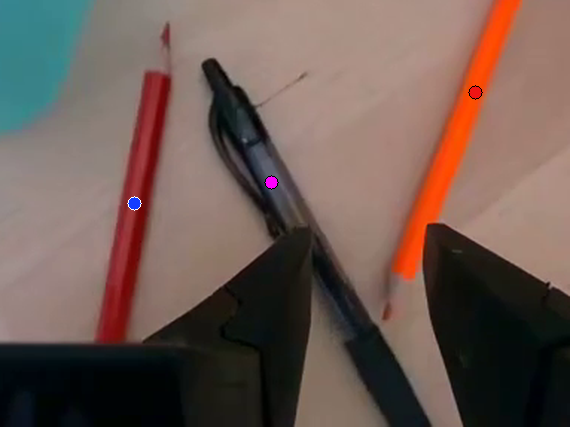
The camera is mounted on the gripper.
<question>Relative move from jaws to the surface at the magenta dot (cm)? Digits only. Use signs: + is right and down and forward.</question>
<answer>-2.2, -0.3, 3.2</answer>
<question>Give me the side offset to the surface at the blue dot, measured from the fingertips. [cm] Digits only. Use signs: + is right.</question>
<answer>-5.9</answer>
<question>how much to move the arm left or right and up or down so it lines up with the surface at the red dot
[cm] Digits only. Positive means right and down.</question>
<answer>4.3, -2.3</answer>
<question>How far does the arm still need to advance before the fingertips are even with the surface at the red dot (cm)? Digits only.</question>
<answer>6.1</answer>
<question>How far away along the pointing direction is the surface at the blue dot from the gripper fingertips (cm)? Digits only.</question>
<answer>2.4</answer>
